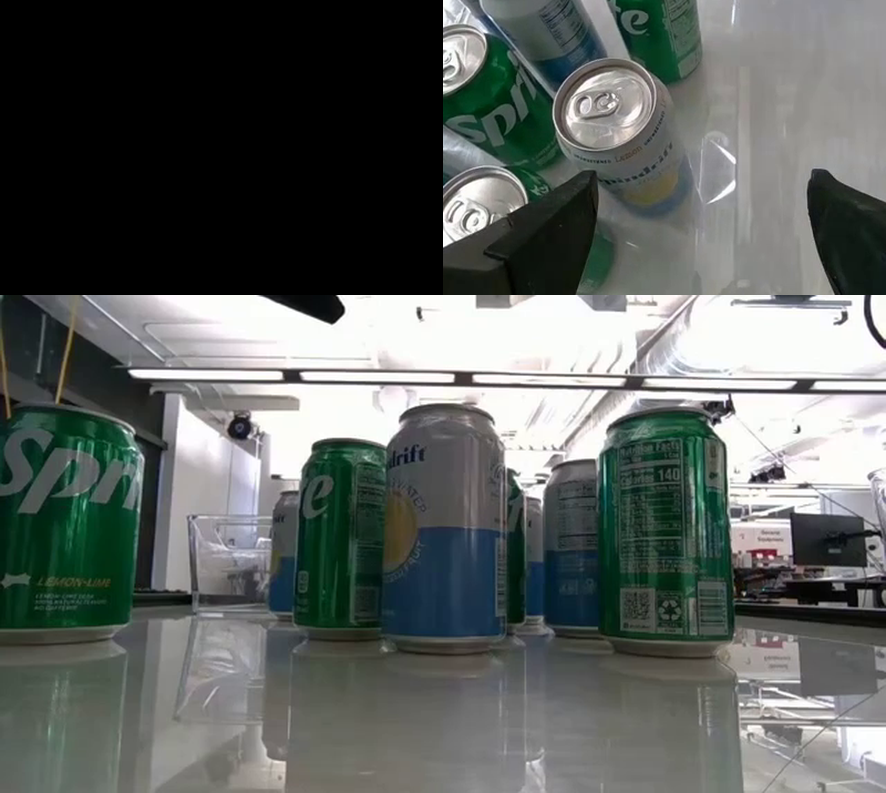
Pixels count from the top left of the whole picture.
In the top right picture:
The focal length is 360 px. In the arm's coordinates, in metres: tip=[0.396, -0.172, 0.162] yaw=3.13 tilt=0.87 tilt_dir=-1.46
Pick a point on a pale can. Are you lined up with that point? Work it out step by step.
Pale can: pixel (615, 129)
Where the gripper would land if it went straight down: (722, 269)
Offset right in the picture ~ -0.045 m
Offset up in the picture ~ 0.048 m
Picture right, in the arm's axes = (cos(yaw), sin(yaw)) = (cos(3.13), sin(3.13)) = (-1.000, 0.012)
Picture up, in the arm's axes = (-sin(yaw), cos(yaw)) = (-0.012, -1.000)
Move = offset right * picture right + offset up * picture up = -0.045 * (-1.000, 0.012) + 0.048 * (-0.012, -1.000) = (0.044, -0.049) m
Goal = tip + move = (0.396, -0.172) + (0.044, -0.049) = (0.440, -0.221) m
Length of the move = sqrt(0.044**2 + (-0.049)**2) = 0.066 m
Lined up (within 0.02 m)? 0.066 >= 0.02, so no
